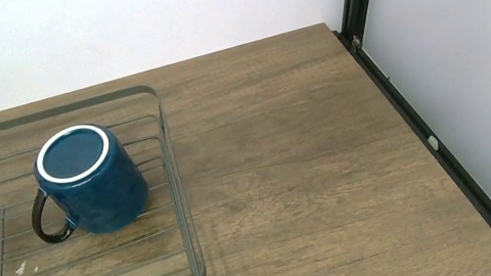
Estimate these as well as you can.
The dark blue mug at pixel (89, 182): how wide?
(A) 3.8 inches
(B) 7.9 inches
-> (A) 3.8 inches
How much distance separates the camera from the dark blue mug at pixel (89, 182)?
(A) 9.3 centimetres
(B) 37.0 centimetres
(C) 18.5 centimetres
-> (B) 37.0 centimetres
